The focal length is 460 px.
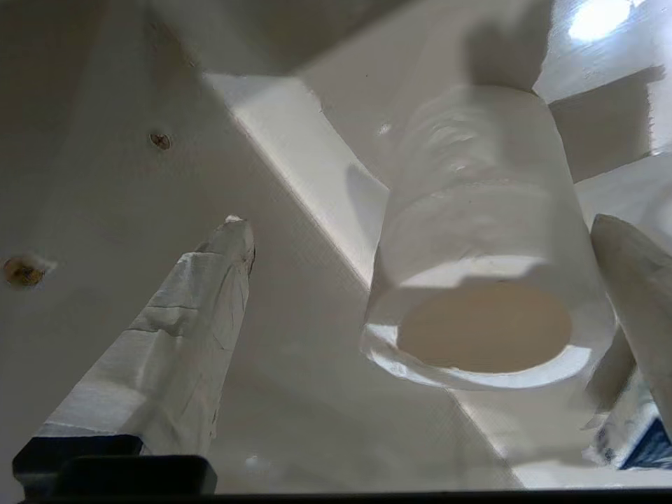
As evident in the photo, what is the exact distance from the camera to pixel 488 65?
160mm

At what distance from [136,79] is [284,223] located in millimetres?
78

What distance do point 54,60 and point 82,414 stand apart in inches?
4.35

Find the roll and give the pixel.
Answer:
[486, 281]

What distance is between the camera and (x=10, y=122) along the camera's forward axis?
12.3 centimetres

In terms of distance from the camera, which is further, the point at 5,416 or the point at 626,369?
the point at 626,369

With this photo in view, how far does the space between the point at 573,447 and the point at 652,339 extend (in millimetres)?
284

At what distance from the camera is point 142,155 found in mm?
152

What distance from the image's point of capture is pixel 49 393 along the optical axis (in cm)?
11.0

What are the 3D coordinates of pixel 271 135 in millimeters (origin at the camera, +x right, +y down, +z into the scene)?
(-27, -51, 199)

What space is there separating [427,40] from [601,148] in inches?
3.20

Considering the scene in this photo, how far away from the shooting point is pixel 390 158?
7.63 inches

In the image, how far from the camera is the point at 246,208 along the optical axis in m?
0.18

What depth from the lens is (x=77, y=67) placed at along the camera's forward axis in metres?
0.14

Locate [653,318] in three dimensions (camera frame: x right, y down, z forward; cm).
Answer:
(6.7, 1.4, 8.9)

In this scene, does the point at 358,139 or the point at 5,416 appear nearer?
the point at 5,416

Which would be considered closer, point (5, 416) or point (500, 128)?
point (5, 416)

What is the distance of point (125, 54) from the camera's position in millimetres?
159
